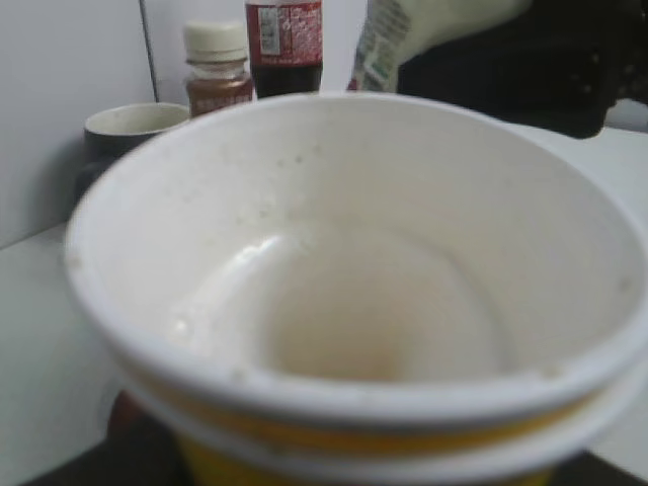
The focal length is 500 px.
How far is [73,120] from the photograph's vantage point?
0.39m

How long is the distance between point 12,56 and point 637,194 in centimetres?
50.1

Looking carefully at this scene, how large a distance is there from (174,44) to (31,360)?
29.5cm

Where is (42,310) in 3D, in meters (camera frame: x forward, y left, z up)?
(0.308, 0.173, -0.052)

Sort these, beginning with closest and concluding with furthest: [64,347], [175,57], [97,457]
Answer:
[97,457]
[64,347]
[175,57]

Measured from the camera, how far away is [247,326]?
9.7cm

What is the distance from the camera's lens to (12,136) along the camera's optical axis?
1.171 feet

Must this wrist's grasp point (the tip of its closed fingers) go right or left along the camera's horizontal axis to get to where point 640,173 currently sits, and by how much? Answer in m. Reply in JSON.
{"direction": "right", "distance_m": 0.297}

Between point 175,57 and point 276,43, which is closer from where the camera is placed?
point 276,43

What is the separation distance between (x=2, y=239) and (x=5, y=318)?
9.4 cm

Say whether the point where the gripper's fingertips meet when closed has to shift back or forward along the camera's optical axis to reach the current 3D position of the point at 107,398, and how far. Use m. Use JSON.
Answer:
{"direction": "forward", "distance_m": 0.126}

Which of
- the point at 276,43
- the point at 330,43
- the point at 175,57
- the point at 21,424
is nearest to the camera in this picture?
the point at 21,424

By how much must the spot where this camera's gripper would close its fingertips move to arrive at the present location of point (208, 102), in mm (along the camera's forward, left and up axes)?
(132, 61, 98)

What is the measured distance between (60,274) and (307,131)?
0.31 metres

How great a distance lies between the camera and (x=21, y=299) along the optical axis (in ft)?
1.04

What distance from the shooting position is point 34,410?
0.24m

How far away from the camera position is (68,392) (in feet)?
0.82

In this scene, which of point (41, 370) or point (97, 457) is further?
point (41, 370)

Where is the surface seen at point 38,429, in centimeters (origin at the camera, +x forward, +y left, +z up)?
(23.0, 13.1, -9.3)

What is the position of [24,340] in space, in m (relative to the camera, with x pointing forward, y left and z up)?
(0.284, 0.169, -0.065)

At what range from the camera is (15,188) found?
0.37 m

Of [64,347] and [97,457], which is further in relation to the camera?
[64,347]

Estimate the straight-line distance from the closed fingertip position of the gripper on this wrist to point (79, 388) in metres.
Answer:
0.19

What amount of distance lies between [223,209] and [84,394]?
0.21 m

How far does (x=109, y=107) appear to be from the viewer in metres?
0.41

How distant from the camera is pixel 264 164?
94mm

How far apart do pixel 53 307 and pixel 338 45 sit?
48.5cm
